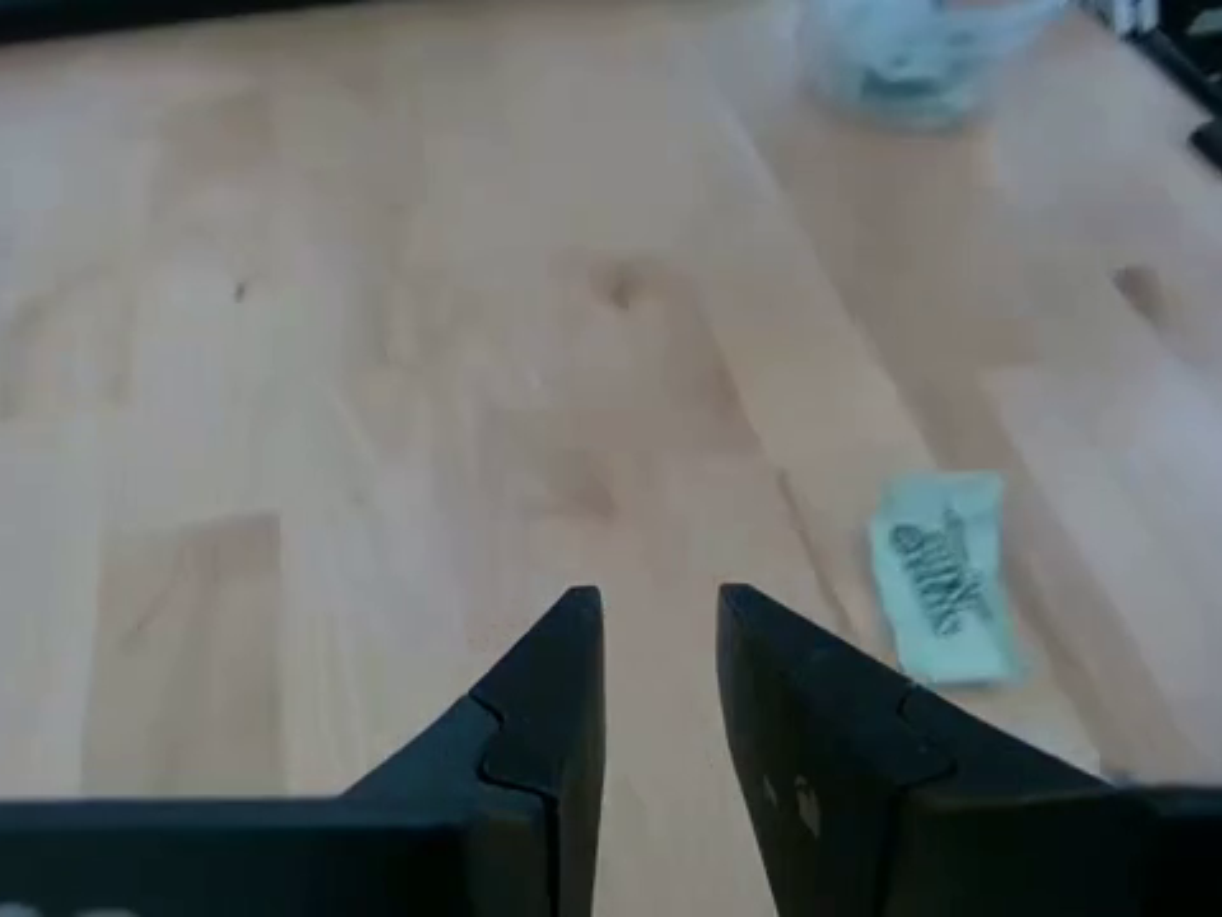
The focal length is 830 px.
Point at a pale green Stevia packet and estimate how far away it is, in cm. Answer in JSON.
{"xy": [935, 523], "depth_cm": 21.8}
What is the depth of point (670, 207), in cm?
30.3
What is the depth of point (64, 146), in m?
0.33
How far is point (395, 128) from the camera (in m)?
0.33
